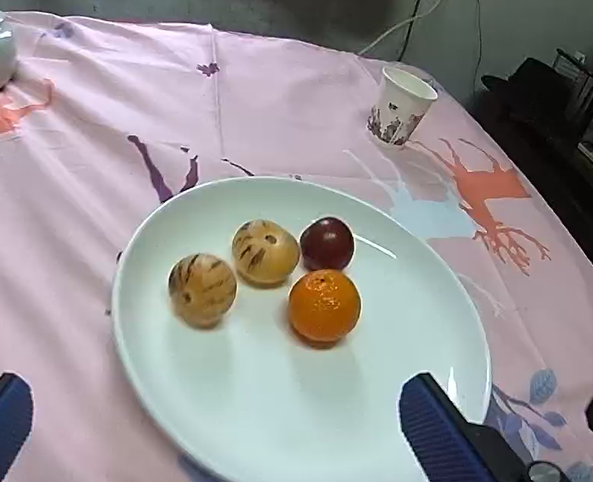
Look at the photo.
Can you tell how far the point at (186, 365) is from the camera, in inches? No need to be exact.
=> 10 inches
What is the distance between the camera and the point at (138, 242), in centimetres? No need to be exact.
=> 28 centimetres
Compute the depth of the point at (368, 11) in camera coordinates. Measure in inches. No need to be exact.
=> 46 inches
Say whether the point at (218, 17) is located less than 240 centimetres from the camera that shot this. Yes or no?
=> Yes
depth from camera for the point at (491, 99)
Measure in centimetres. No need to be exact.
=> 136 centimetres
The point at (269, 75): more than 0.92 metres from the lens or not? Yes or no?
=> No
